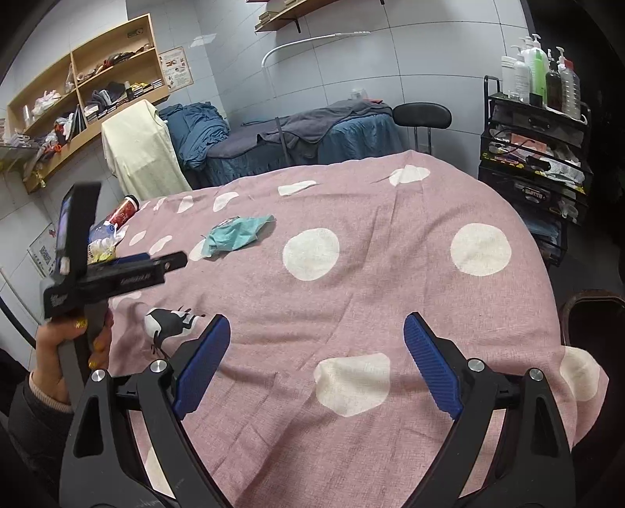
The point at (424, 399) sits 12.4 cm from the camera.
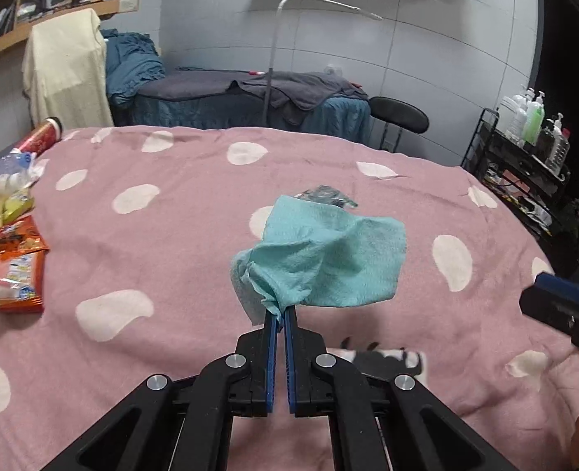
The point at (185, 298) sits 18.7 cm from the camera.
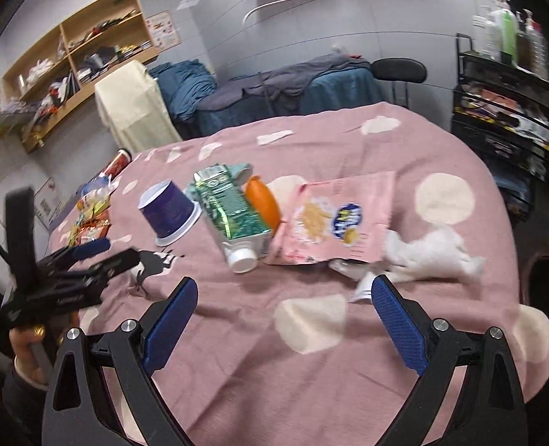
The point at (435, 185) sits 18.7 cm from the camera.
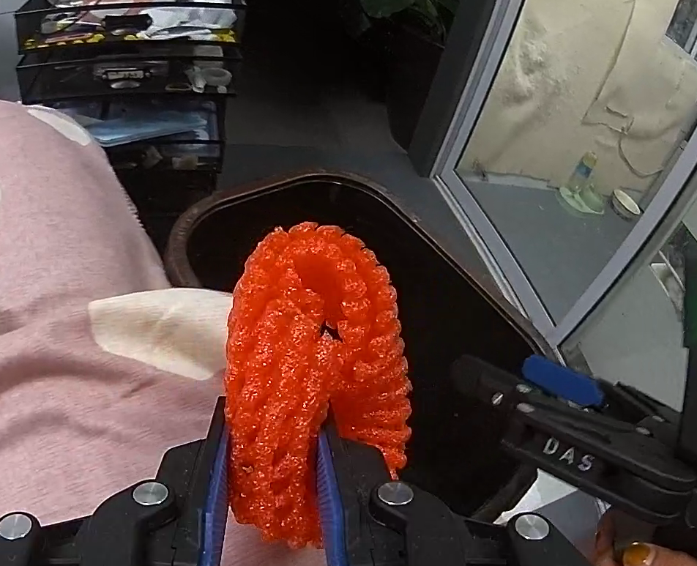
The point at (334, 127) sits 188.9 cm from the camera.
